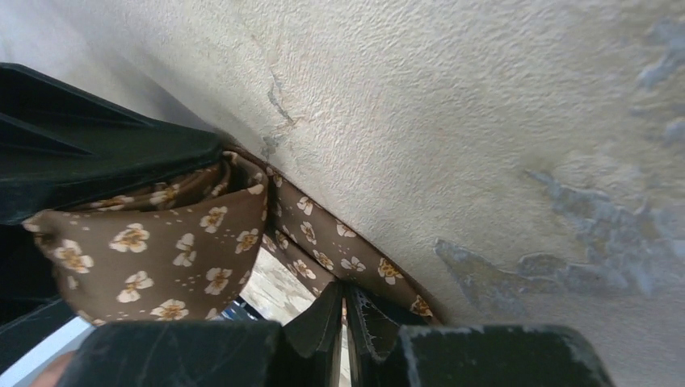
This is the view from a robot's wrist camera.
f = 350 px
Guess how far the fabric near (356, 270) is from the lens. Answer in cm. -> 12.8 cm
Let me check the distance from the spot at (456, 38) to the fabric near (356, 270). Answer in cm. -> 8.8 cm
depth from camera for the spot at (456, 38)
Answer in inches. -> 2.4 in
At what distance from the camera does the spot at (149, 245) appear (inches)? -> 4.1 in
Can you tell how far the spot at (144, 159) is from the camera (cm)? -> 11.7 cm
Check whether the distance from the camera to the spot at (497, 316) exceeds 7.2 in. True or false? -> false
